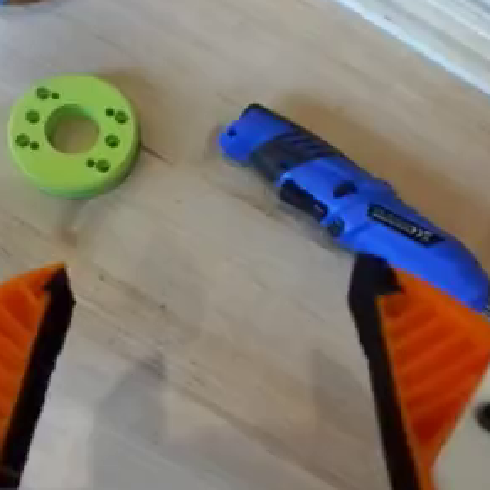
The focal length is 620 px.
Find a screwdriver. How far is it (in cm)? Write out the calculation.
Location: (362, 211)
Endpoints: (345, 248), (392, 189)
Span in the image = sqrt((392 - 345)**2 + (248 - 189)**2) = 75 px
True span ~ 5.1 cm
Distance from the camera = focal length * true span / span in the image = 620 * 5.1 / 75 = 42.2 cm
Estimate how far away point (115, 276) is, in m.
0.427
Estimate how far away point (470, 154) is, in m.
0.469
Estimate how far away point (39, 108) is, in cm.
44.1
